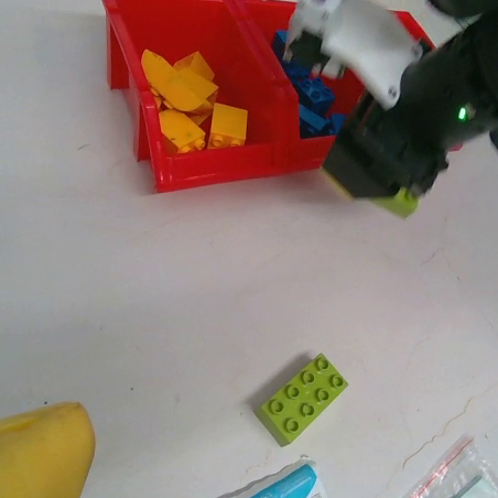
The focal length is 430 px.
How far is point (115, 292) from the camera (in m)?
0.316
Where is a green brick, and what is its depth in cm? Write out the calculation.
Location: (298, 403)
Opposite edges: (269, 430), (336, 370)
Size in pixels = sqrt((336 - 269)**2 + (430 - 370)**2) = 90 px
True size ~ 6.5 cm
Depth = focal length * true size / size in pixels = 430 * 6.5 / 90 = 31.1 cm
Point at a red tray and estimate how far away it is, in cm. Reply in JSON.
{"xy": [231, 31], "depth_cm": 40.6}
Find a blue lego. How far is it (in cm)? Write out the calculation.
Location: (315, 95)
Opposite edges: (301, 79), (328, 110)
Size in pixels = sqrt((328 - 301)**2 + (110 - 79)**2) = 41 px
True size ~ 4.1 cm
Depth = focal length * true size / size in pixels = 430 * 4.1 / 41 = 43.0 cm
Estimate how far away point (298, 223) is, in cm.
40.7
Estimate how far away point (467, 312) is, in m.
0.425
